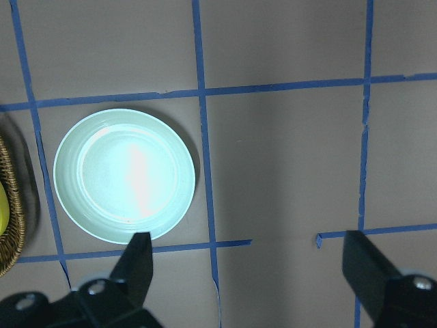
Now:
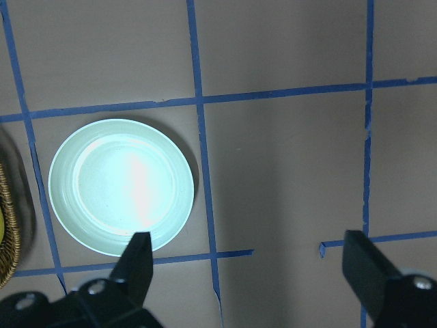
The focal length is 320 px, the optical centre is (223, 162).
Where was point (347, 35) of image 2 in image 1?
[346, 31]
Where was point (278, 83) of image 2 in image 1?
[278, 76]
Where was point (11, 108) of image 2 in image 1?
[18, 97]
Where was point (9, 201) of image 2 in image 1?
[15, 187]
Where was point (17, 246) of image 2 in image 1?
[22, 232]
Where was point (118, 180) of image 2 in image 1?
[121, 169]
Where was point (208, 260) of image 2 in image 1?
[208, 249]
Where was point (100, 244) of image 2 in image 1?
[103, 232]
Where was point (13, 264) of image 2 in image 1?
[18, 250]
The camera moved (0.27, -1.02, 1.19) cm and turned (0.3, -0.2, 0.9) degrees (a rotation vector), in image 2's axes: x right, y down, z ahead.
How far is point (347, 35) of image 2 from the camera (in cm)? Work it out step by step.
Match in image 1: (346, 31)
Lens distortion: small
Without the rotation = (346, 31) rotated by (-0.3, 0.2, -0.9) degrees = (345, 31)
Parallax in y = 31 - 35 = -4 px, too small to triangulate
Depth ≈ 42.8 cm
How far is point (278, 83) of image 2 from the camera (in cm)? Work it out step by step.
Match in image 1: (278, 76)
Lens distortion: small
Without the rotation = (278, 76) rotated by (-0.3, 0.2, -0.9) degrees = (278, 77)
Parallax in y = 77 - 83 = -6 px, too small to triangulate
Depth ≈ 43.7 cm
